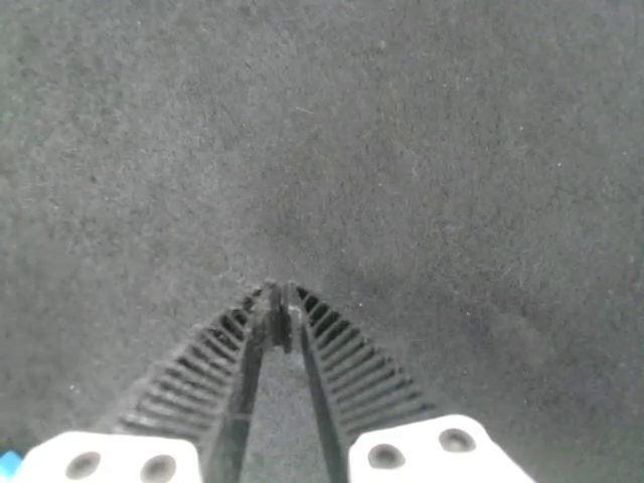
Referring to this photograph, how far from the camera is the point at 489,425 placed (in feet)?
0.479

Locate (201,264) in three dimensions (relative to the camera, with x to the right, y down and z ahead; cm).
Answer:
(-3.6, 0.9, 14.2)

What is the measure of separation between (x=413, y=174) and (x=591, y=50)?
63mm

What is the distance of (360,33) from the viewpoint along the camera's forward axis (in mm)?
136

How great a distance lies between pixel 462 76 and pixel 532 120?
0.025 meters

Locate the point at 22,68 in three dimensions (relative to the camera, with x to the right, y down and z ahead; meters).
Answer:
(-0.089, -0.050, 0.139)

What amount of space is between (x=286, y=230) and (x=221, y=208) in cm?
2.1

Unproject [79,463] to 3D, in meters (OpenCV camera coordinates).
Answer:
(-0.036, 0.035, 0.069)

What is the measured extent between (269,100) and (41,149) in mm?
71

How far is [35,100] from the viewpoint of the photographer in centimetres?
13.9

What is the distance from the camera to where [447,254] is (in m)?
0.141

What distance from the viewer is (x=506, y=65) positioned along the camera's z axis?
0.136 metres

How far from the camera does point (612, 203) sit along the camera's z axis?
0.139 m

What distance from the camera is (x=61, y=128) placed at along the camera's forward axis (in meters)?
0.140

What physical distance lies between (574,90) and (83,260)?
158 millimetres

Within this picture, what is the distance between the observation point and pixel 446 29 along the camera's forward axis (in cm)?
13.5

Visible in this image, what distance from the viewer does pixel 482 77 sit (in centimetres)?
13.6

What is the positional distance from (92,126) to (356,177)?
8.2 centimetres
